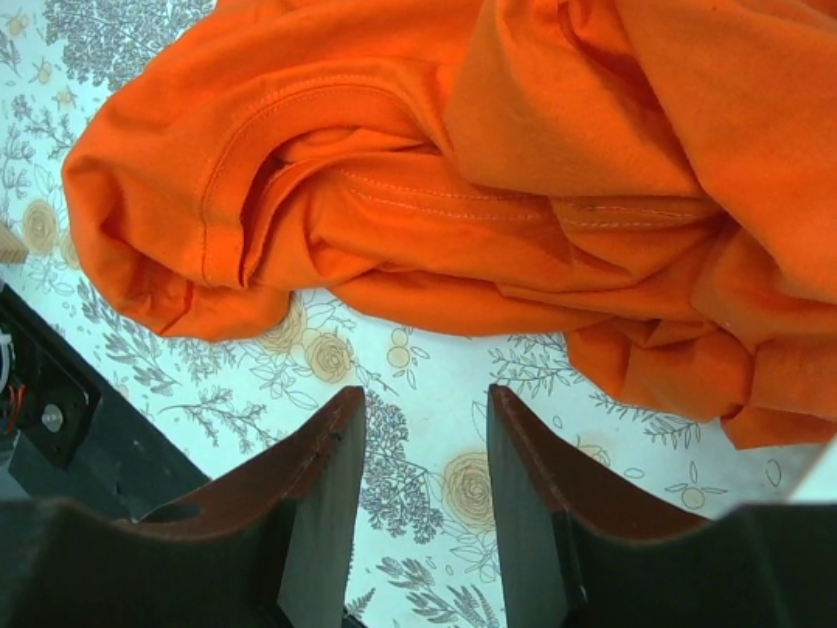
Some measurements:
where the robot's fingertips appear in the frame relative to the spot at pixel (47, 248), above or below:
below
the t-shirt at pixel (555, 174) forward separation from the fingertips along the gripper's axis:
8 centimeters
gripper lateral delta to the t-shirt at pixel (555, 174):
4 centimeters to the right
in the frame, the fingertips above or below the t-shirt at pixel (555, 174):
below
